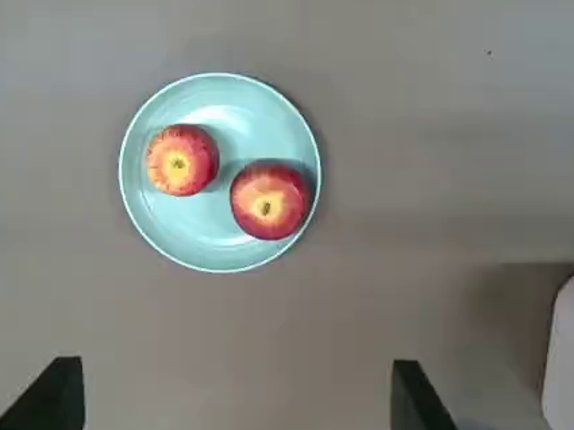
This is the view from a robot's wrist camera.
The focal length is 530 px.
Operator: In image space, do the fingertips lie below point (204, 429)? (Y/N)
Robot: N.
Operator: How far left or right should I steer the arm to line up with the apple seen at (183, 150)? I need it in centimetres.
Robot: Left 7.4 centimeters.
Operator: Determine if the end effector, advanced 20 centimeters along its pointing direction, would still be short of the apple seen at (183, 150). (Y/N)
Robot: Y.
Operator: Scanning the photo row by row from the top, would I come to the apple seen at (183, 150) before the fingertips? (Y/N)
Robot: Y.
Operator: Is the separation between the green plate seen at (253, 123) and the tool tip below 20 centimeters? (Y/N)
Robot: N.
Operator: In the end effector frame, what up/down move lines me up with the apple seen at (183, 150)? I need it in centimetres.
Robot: Up 5.3 centimeters.
